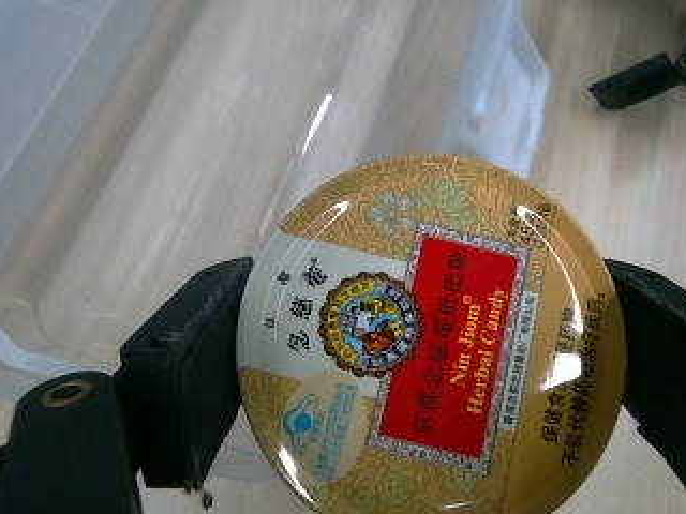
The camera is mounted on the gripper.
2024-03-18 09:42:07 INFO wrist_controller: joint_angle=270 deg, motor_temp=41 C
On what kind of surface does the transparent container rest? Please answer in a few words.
A light wood-grain surface
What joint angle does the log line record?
The log line records a joint angle of 270 degrees.
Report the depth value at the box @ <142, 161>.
about 27.4 cm
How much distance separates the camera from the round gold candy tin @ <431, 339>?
about 7.9 cm
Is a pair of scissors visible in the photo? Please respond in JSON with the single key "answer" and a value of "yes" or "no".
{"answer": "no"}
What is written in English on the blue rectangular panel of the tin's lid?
The rectangular panel is red rather than blue, and its English text reads "Nin Jiom Herbal Candy".
